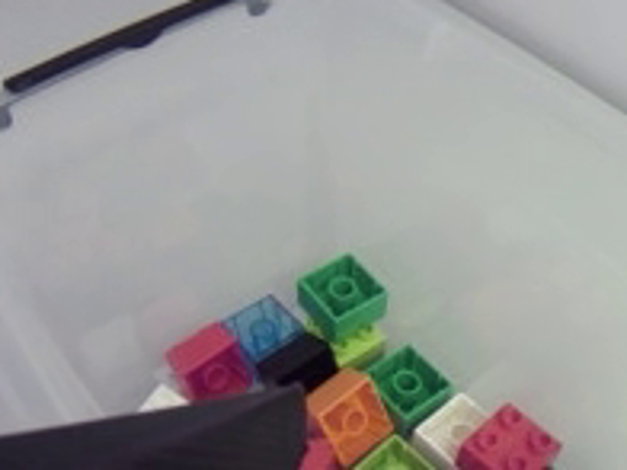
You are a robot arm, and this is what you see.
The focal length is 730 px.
<question>Range to the container at (110, 158)? Reply in plain English.</question>
<answer>It's 27.1 cm away.</answer>
<question>The spot at (94, 171) is how far from the camera? Reply in plain English.</question>
<answer>About 26.9 cm.</answer>
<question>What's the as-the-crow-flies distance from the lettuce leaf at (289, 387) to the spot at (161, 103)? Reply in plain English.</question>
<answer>I don't see any lettuce leaf in this image.</answer>
